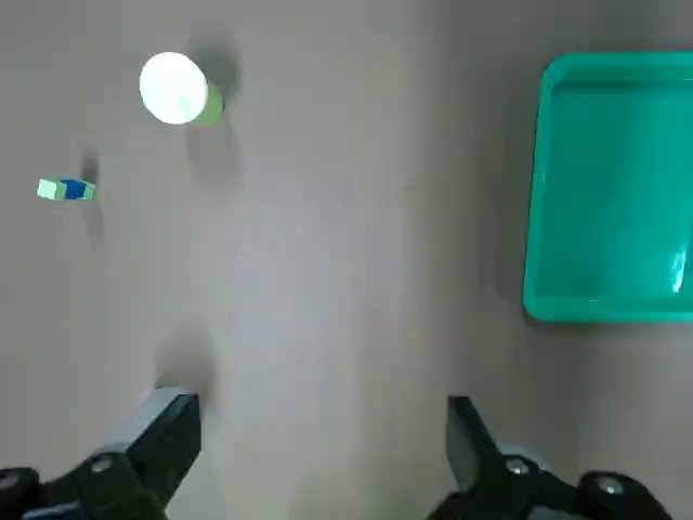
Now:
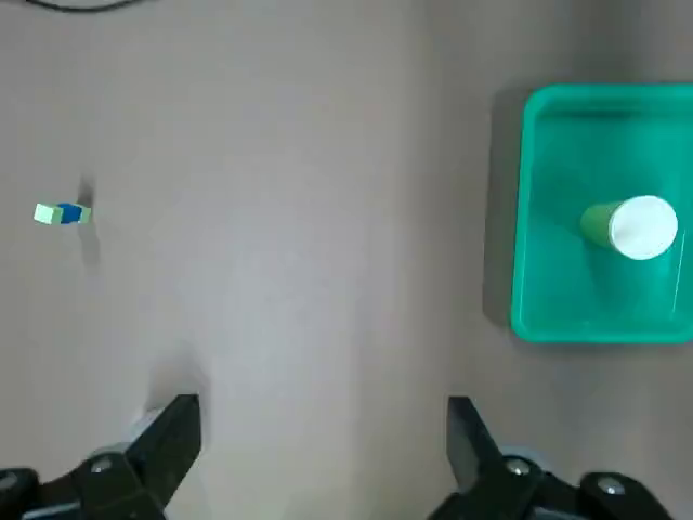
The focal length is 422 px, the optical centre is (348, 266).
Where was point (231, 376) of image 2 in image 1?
[238, 356]
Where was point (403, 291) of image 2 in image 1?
[413, 270]
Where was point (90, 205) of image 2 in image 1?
[94, 181]
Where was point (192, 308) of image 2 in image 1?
[198, 287]
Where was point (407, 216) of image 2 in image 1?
[418, 192]
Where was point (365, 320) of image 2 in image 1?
[374, 299]
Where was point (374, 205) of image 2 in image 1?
[384, 181]
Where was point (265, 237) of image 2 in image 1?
[272, 215]
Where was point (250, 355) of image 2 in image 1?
[257, 335]
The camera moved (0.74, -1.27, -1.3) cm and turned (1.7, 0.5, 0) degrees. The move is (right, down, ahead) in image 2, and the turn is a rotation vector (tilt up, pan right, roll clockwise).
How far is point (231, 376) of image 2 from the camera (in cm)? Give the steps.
Same point in image 1: (238, 356)
Lens distortion: small
Without the rotation = (238, 356) rotated by (-1.7, -0.5, 0) degrees = (233, 369)
Shift in y = 369 − 376 = -7 px, too small to triangulate
Estimated depth ≈ 59.2 cm
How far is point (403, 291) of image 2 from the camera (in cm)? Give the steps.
Same point in image 1: (413, 270)
Lens distortion: small
Without the rotation = (413, 270) rotated by (-1.7, -0.5, 0) degrees = (409, 283)
Shift in y = 283 − 291 = -8 px, too small to triangulate
Estimated depth ≈ 56.8 cm
